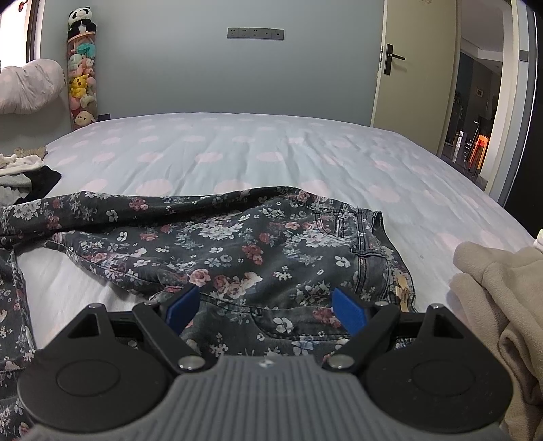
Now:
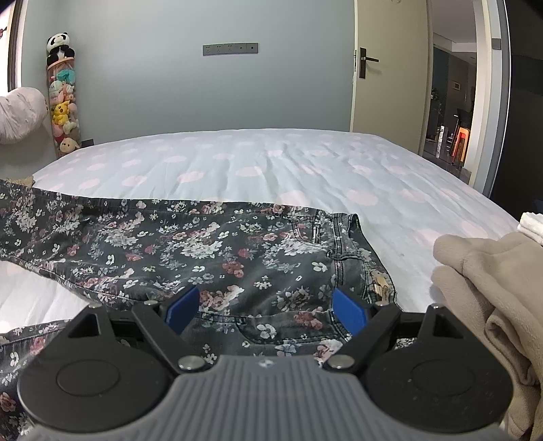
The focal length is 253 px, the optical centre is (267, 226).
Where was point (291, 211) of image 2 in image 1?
[315, 202]
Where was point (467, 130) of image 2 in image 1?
[486, 138]
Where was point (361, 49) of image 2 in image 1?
[388, 46]
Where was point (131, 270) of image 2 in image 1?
[144, 250]
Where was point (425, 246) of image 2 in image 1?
[445, 251]
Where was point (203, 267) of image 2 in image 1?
[221, 248]
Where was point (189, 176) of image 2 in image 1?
[207, 156]
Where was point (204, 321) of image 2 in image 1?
[218, 309]
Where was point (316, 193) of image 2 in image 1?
[338, 184]
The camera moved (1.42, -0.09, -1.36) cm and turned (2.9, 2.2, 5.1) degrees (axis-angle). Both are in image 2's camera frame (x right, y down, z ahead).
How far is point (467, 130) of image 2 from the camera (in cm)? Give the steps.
Same point in image 1: (486, 138)
Lens distortion: too large to triangulate
Estimated depth ≈ 224.0 cm
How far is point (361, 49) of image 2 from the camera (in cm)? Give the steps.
Same point in image 1: (388, 46)
Lens distortion: too large to triangulate
Estimated depth ≈ 148.0 cm
